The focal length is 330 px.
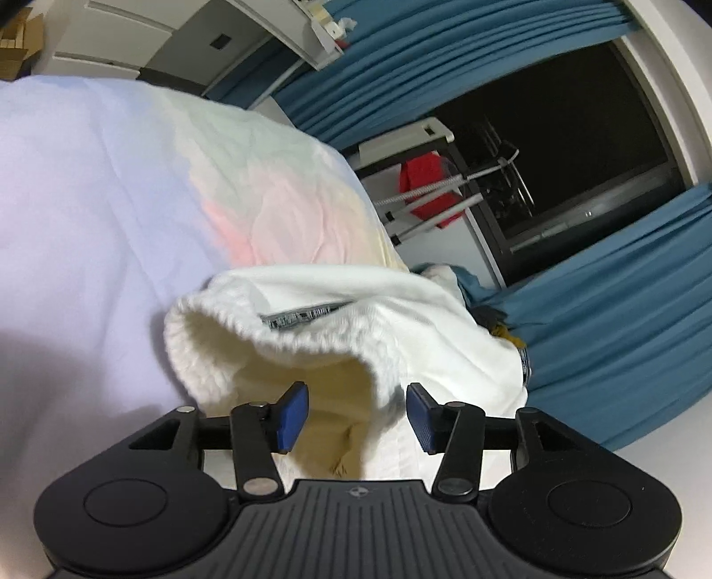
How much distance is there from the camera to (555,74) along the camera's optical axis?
1383 millimetres

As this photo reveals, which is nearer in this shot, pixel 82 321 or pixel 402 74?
pixel 82 321

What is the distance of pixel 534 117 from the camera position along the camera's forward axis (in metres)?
1.551

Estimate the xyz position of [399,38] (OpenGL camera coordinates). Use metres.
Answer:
(0.223, 1.573, -1.423)

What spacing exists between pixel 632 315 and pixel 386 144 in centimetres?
172.4

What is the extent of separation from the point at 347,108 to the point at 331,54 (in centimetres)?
34.8

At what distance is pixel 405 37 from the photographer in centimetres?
139.8

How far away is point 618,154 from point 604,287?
896 mm

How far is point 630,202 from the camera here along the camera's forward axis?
1515 mm

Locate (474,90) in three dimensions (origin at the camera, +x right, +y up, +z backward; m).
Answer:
(0.679, 1.318, -1.581)

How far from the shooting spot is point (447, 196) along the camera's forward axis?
156.1cm

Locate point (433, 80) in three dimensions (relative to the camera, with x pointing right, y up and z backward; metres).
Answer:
(0.399, 1.267, -1.476)

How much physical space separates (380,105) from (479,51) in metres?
0.672

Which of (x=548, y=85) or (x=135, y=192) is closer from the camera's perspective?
(x=135, y=192)

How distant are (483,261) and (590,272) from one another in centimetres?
64.4

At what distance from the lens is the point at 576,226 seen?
1.714 m

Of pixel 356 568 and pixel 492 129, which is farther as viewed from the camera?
pixel 492 129

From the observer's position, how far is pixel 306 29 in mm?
1048

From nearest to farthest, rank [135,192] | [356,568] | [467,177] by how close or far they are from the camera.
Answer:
[356,568] < [135,192] < [467,177]

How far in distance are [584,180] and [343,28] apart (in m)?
1.672

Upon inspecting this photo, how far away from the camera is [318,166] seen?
1.738 feet

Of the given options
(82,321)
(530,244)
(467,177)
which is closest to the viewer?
(82,321)

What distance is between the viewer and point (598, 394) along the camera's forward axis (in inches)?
65.65
